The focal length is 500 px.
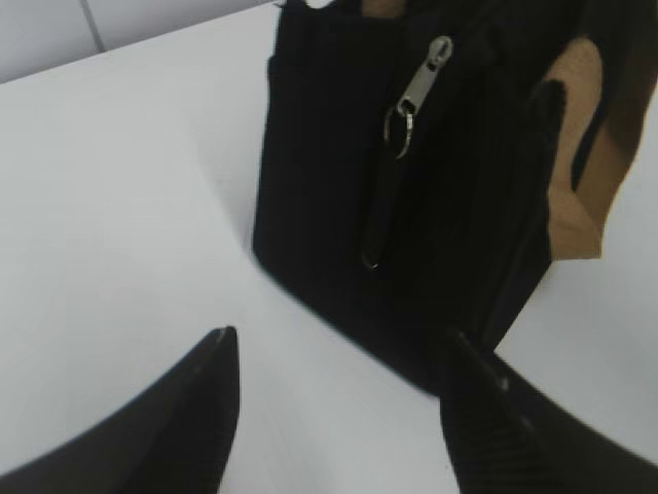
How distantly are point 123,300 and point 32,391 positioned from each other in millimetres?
61

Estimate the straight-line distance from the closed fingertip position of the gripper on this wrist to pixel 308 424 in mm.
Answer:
143

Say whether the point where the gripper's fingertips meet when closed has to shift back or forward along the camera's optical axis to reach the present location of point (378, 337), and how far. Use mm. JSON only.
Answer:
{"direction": "forward", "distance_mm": 125}

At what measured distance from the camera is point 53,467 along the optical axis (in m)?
0.07

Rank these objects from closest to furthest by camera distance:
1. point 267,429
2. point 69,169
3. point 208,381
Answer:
point 208,381 → point 267,429 → point 69,169

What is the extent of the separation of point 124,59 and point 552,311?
342mm

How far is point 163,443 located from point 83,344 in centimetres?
22.4

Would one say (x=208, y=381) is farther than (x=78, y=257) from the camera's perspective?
No

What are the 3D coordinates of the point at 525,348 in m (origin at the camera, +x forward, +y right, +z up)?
(0.271, 0.103, -0.062)

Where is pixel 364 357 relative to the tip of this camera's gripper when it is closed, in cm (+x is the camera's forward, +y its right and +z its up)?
(14.6, 1.5, -3.3)

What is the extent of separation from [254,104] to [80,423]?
0.749ft

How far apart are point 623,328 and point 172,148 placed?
0.29 meters

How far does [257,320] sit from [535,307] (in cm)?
15.4

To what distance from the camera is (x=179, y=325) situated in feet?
0.90

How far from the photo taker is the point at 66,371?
26.1 centimetres

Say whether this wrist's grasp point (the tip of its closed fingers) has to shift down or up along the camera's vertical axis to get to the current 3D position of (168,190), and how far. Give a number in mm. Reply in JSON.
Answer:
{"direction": "up", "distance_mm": 59}

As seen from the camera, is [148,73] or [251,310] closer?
[251,310]

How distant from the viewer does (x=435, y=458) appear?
0.794 feet

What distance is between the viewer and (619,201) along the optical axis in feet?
1.06

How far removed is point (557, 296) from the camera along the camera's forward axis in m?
0.29

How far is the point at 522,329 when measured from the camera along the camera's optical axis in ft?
0.90

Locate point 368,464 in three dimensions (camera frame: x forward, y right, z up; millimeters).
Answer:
(240, 17, -109)

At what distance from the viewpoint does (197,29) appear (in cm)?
40.6

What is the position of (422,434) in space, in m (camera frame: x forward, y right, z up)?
(0.247, 0.044, -0.098)

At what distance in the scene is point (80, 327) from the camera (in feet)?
0.89

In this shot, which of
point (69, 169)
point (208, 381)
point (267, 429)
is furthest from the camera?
point (69, 169)
